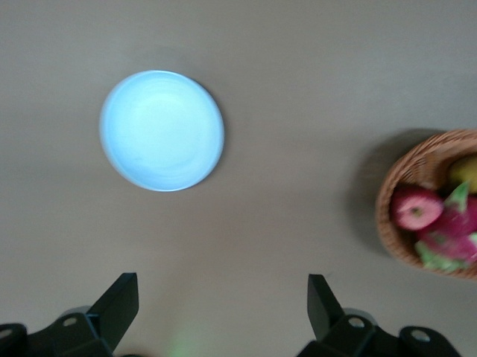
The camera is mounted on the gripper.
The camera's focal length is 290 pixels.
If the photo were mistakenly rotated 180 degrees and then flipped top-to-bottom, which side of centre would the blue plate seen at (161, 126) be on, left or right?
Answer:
right
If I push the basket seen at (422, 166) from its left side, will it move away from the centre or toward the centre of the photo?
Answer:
away from the centre
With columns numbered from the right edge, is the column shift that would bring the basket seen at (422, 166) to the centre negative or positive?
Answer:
positive
